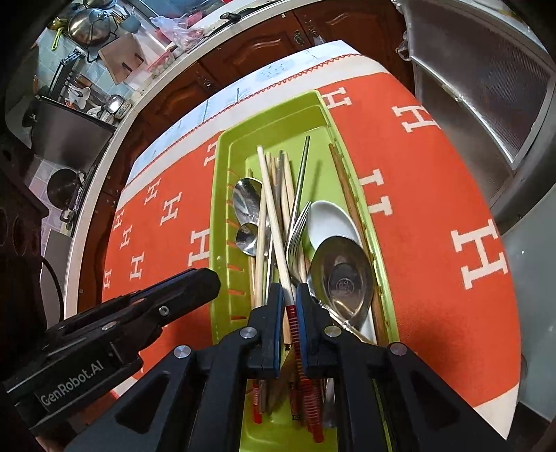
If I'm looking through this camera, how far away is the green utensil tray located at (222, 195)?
The green utensil tray located at (222, 195) lies at roughly 184 millimetres from the camera.
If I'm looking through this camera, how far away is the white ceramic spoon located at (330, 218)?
The white ceramic spoon located at (330, 218) lies at roughly 139 millimetres from the camera.
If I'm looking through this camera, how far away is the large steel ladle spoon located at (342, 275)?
The large steel ladle spoon located at (342, 275) lies at roughly 129 millimetres from the camera.
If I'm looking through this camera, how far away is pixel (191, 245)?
Pixel (191, 245) lies at roughly 237 millimetres from the camera.
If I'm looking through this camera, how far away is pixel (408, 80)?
Pixel (408, 80) lies at roughly 604 millimetres from the camera.
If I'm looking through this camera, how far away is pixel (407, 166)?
Pixel (407, 166) lies at roughly 155 millimetres from the camera.
